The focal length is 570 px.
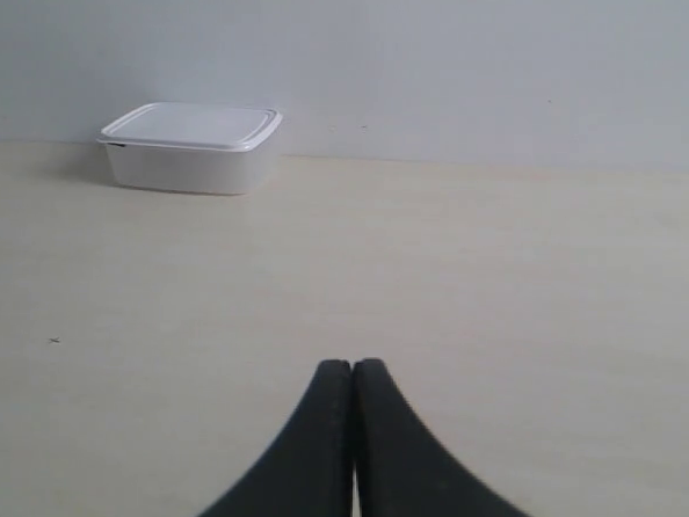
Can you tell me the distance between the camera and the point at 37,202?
2.031 feet

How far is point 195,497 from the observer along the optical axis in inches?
12.42

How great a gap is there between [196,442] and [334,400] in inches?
10.92

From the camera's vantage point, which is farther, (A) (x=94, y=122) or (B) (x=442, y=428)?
(A) (x=94, y=122)

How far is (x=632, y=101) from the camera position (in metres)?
0.63

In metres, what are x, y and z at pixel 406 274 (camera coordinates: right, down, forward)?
(0.053, 0.013, 0.491)

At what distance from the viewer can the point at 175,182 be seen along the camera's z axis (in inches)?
24.65

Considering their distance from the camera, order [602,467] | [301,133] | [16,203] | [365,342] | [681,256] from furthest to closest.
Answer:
[301,133] > [16,203] > [681,256] > [365,342] > [602,467]

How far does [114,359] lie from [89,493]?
0.11 meters

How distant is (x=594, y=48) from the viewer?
60.4cm

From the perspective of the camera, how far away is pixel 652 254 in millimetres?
512

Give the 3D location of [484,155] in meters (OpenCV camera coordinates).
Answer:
(0.170, -0.125, 0.692)

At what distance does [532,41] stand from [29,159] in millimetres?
616

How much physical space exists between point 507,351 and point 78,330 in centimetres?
31.7

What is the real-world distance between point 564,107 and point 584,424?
0.41 m

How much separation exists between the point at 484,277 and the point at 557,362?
107mm

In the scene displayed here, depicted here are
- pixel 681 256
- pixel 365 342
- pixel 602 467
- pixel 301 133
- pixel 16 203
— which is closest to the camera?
pixel 602 467

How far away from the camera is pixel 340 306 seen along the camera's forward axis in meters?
0.45

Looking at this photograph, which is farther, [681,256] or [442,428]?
[681,256]

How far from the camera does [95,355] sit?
41.3cm

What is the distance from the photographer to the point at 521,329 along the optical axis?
1.401 feet

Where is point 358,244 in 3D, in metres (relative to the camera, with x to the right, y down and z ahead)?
(0.014, -0.014, 0.535)
